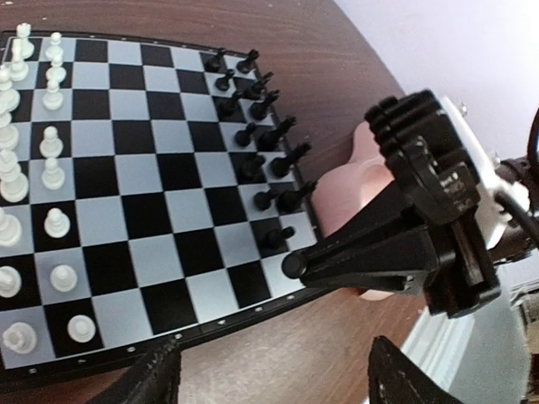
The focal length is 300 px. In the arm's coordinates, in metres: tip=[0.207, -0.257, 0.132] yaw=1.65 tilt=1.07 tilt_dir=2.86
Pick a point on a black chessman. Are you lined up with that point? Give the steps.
Black chessman: pixel (279, 164)
Going straight down, the gripper lands at: (183, 351)
Error right in the picture ≈ 0.063 m
Error up in the picture ≈ 0.163 m
Picture right, in the arm's axes = (cos(yaw), sin(yaw)) = (cos(1.65), sin(1.65)) = (-0.079, 0.997)
Picture up, in the arm's axes = (-sin(yaw), cos(yaw)) = (-0.997, -0.079)
Move = error right * picture right + error up * picture up = 0.063 * (-0.079, 0.997) + 0.163 * (-0.997, -0.079) = (-0.167, 0.050) m
Goal = tip + move = (0.207, -0.257) + (-0.167, 0.050) = (0.040, -0.207) m
Length of the move = sqrt((-0.167)^2 + 0.050^2) = 0.174 m
Lined up (within 0.02 m)? 0.174 >= 0.02, so no
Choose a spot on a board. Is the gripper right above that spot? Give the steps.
Board: pixel (167, 254)
Going straight down, the gripper lands at: (183, 351)
Error right in the picture ≈ -0.019 m
Error up in the picture ≈ 0.063 m
Picture right, in the arm's axes = (cos(yaw), sin(yaw)) = (cos(1.65), sin(1.65)) = (-0.079, 0.997)
Picture up, in the arm's axes = (-sin(yaw), cos(yaw)) = (-0.997, -0.079)
Move = error right * picture right + error up * picture up = -0.019 * (-0.079, 0.997) + 0.063 * (-0.997, -0.079) = (-0.061, -0.024) m
Goal = tip + move = (0.207, -0.257) + (-0.061, -0.024) = (0.146, -0.281) m
Length of the move = sqrt((-0.061)^2 + (-0.024)^2) = 0.066 m
Lined up (within 0.02 m)? 0.066 >= 0.02, so no
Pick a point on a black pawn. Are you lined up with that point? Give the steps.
Black pawn: pixel (243, 137)
Going straight down, the gripper lands at: (183, 351)
Error right in the picture ≈ 0.025 m
Error up in the picture ≈ 0.177 m
Picture right, in the arm's axes = (cos(yaw), sin(yaw)) = (cos(1.65), sin(1.65)) = (-0.079, 0.997)
Picture up, in the arm's axes = (-sin(yaw), cos(yaw)) = (-0.997, -0.079)
Move = error right * picture right + error up * picture up = 0.025 * (-0.079, 0.997) + 0.177 * (-0.997, -0.079) = (-0.178, 0.011) m
Goal = tip + move = (0.207, -0.257) + (-0.178, 0.011) = (0.029, -0.246) m
Length of the move = sqrt((-0.178)^2 + 0.011^2) = 0.178 m
Lined up (within 0.02 m)? 0.178 >= 0.02, so no
